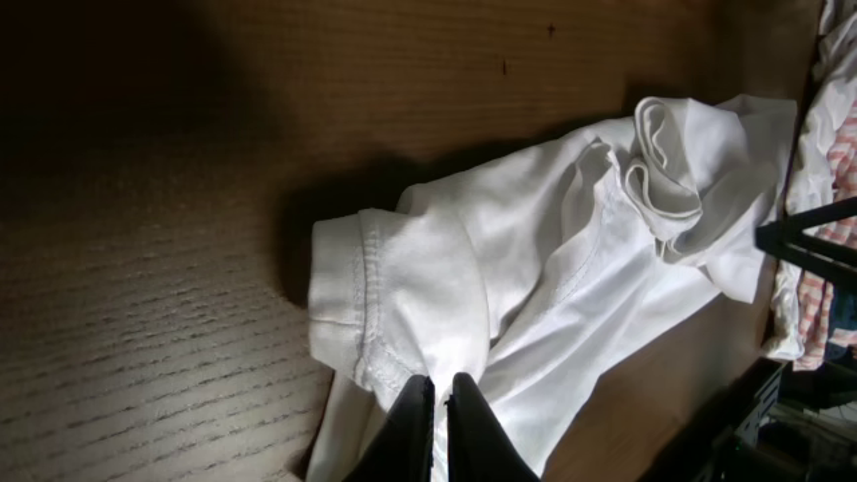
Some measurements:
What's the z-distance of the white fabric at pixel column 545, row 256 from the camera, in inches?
7.7 in from the camera.
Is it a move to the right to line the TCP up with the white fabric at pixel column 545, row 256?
Yes.
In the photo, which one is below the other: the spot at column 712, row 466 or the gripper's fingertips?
The spot at column 712, row 466 appears below the gripper's fingertips in the photo.
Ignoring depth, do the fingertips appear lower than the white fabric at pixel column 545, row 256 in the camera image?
Yes.
